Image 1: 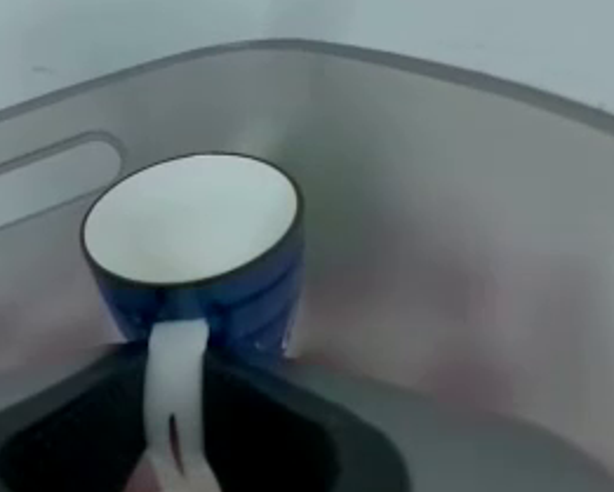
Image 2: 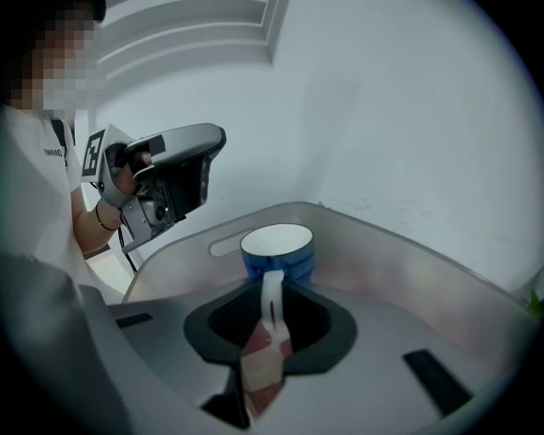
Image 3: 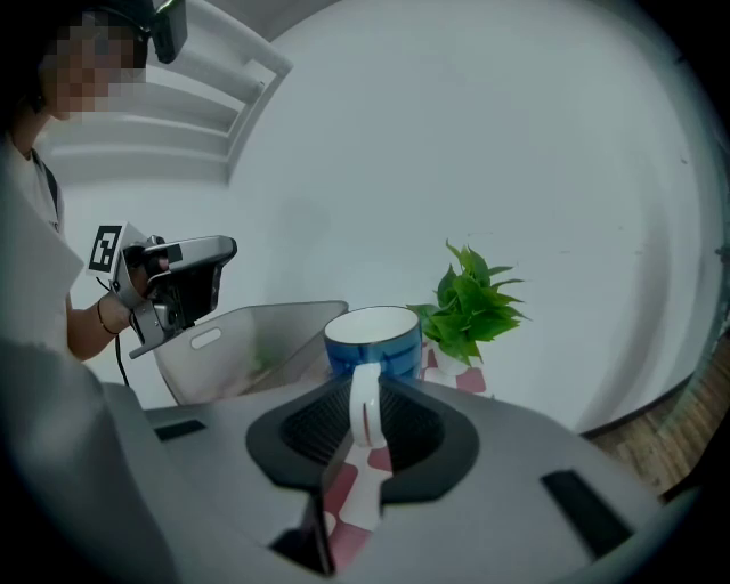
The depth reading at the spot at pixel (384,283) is 0.522 m.
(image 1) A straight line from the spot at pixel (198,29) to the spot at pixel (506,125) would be 0.541 m long.
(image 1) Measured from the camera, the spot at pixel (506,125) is 0.103 m away.
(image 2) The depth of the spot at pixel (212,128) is 0.109 m.
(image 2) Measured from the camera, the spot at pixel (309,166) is 0.515 m away.
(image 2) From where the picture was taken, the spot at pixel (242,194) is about 0.597 m away.
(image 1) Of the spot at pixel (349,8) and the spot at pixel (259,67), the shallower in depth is the spot at pixel (259,67).
